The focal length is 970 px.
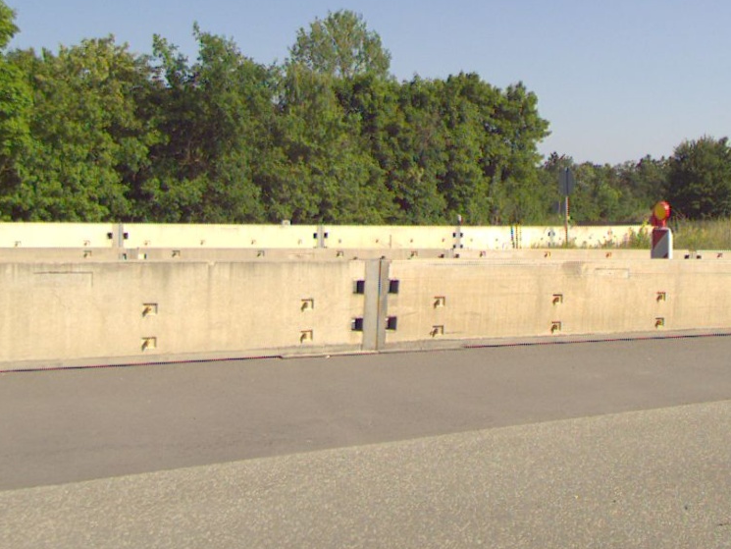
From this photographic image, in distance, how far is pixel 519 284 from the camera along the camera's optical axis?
10.2 metres

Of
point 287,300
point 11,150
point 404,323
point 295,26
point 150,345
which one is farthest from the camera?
point 295,26

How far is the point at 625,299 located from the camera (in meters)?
11.0

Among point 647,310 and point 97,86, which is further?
point 97,86

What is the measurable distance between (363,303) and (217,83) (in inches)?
1006

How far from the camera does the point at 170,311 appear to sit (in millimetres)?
8415

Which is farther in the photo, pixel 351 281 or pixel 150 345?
pixel 351 281

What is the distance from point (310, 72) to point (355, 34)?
28.7 feet

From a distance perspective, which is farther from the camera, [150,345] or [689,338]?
[689,338]

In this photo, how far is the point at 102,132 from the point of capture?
33.9m

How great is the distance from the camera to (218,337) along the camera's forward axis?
8645 mm

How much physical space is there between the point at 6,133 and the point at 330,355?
77.2 ft

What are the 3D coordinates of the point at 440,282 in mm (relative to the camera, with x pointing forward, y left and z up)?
(9716, -737, -73)

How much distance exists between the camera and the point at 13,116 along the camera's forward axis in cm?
2919

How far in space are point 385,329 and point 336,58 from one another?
48.8 m

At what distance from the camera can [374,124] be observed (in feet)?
155

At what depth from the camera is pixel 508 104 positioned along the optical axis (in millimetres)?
72137

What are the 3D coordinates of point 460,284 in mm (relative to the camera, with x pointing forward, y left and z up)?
(9832, -956, -86)

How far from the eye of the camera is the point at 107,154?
3209 centimetres

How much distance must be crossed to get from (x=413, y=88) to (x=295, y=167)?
1718 centimetres

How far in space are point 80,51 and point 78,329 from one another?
95.7 ft

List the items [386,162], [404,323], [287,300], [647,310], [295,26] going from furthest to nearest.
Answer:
[295,26], [386,162], [647,310], [404,323], [287,300]

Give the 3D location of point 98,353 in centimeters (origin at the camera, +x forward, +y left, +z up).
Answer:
(810, 225, -63)
